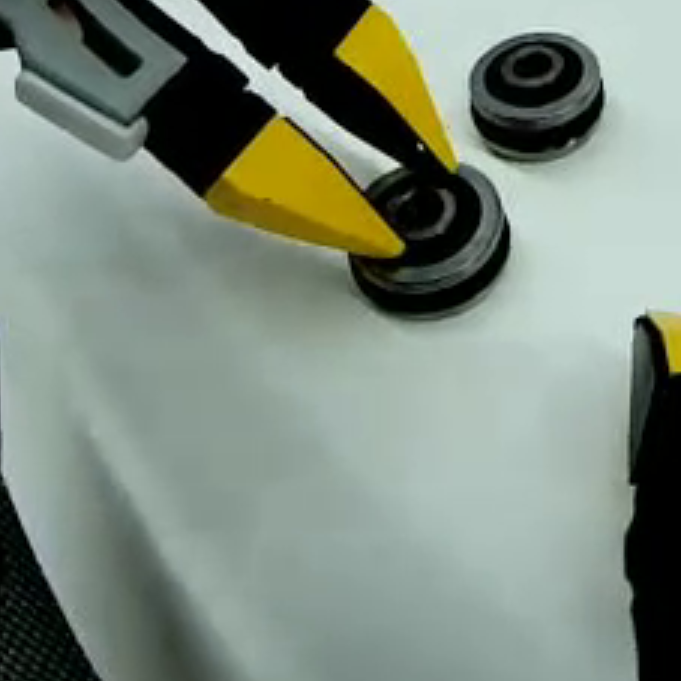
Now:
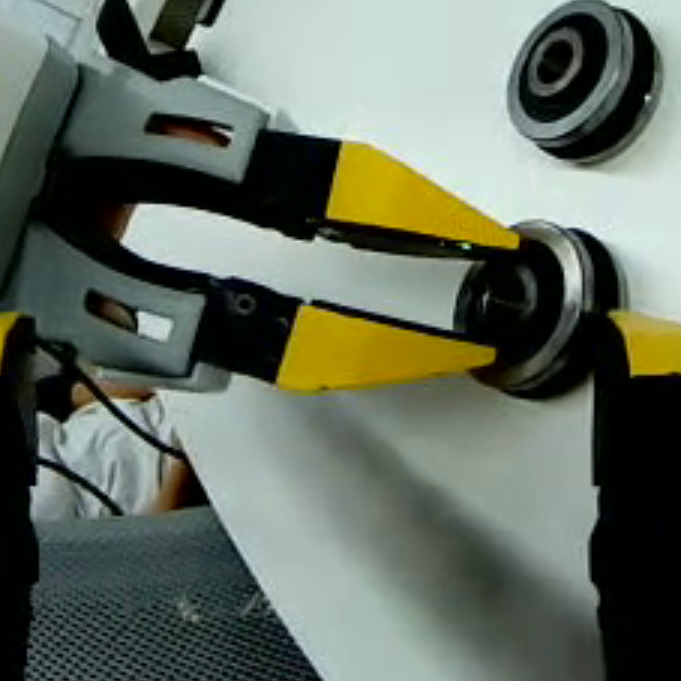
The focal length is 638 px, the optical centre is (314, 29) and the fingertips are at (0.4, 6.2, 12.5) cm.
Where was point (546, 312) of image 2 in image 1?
[452, 237]
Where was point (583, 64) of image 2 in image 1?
[554, 81]
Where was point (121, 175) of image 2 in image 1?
out of view
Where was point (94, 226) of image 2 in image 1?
out of view
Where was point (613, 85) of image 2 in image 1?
[567, 110]
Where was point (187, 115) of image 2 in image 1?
out of view
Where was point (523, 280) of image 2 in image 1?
[443, 201]
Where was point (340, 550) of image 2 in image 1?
[83, 372]
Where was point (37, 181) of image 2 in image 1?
out of view
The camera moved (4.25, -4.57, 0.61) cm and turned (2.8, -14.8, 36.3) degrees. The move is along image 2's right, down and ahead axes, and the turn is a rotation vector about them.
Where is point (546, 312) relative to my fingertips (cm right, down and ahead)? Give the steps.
In image 1: (452, 237)
Lens distortion: too large to triangulate
Depth ≈ 12.2 cm
Right of the camera ≈ 5.0 cm
Down from the camera ≈ 6.1 cm
Offset = (right, down, depth) − fingertips = (5.0, 6.1, 12.2) − (0.4, 6.2, 12.5) = (4.6, -0.1, -0.3) cm
Between the fingers? maybe
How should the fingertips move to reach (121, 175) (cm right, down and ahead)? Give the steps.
In image 1: out of view, so can't triangulate
Depth ≈ 16.4 cm
Right of the camera ≈ -5.2 cm
Down from the camera ≈ 4.0 cm
Offset = (right, down, depth) − fingertips = (-5.2, 4.0, 16.4) − (0.4, 6.2, 12.5) = (-5.6, -2.2, 3.9) cm
Between the fingers? no
